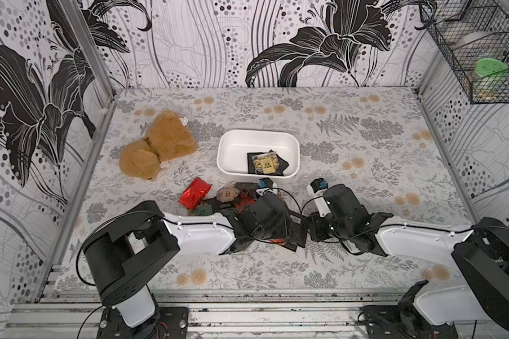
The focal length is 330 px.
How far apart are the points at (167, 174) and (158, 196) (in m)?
0.08
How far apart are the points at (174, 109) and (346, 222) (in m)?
0.73
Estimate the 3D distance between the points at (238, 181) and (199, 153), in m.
0.17
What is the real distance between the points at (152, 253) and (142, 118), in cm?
76.6
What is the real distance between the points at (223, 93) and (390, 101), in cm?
61.5
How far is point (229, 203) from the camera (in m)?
0.94
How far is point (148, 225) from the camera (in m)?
0.51
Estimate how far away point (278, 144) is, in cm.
105.2
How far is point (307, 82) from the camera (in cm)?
125.3
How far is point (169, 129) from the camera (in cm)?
96.8
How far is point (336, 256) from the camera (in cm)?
85.2
